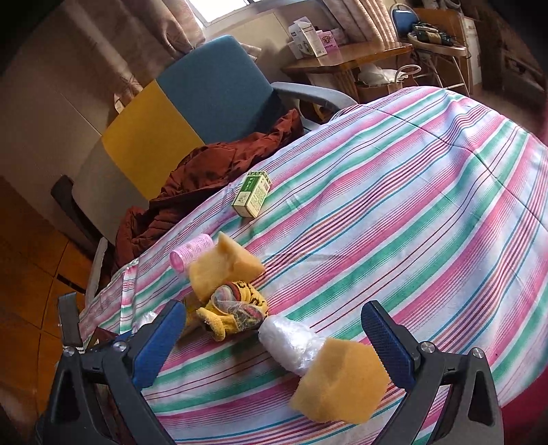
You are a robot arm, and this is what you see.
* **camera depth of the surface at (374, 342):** 9.0 centimetres
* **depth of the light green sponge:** no light green sponge in this image
